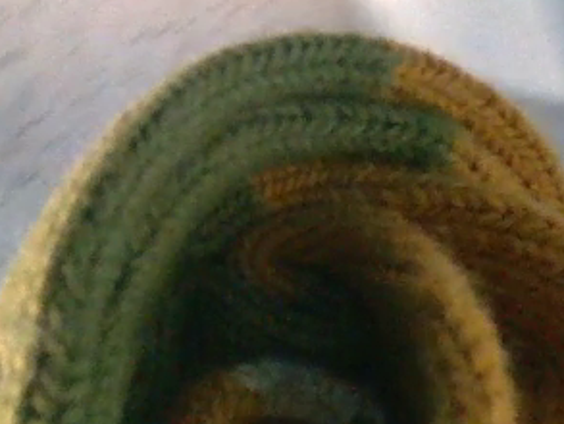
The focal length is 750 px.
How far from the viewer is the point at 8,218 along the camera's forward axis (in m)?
0.23

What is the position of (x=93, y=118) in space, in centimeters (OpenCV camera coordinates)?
(-5.9, -2.9, 22.9)

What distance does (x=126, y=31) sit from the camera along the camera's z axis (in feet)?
0.74

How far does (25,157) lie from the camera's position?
0.22m

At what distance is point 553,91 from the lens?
17.9 centimetres

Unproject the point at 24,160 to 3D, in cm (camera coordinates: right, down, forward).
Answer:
(-7.9, -1.6, 22.4)

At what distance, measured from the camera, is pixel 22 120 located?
0.22 meters

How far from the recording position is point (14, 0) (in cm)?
20.8

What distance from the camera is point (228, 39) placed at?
0.24m

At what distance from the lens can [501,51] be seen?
18.6cm

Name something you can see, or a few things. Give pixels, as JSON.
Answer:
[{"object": "olive sock", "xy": [318, 365]}]
